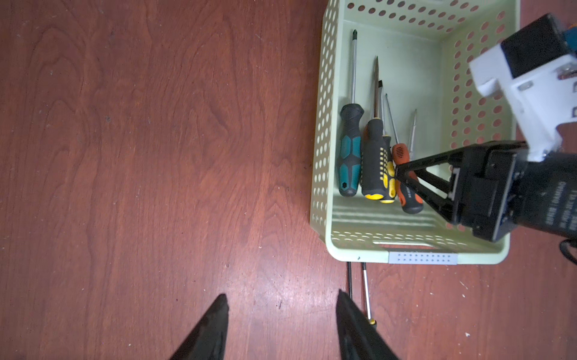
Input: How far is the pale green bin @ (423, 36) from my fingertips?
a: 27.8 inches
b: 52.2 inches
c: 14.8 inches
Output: c
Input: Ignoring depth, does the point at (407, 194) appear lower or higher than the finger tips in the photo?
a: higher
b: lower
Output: a
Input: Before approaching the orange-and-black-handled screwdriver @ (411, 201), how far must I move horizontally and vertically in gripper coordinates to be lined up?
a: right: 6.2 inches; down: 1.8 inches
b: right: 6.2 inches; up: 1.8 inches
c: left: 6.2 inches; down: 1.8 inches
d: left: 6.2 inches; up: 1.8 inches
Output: a
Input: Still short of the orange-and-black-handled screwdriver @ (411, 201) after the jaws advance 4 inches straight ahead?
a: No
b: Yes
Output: b
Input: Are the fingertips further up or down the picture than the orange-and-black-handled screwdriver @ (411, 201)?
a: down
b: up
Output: a
